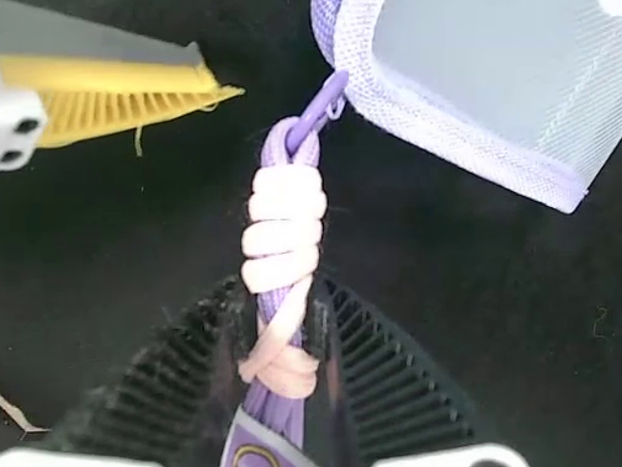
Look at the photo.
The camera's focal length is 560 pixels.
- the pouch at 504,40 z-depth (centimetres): 20.1
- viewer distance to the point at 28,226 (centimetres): 22.1
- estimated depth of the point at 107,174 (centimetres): 21.6
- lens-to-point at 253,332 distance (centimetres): 12.8
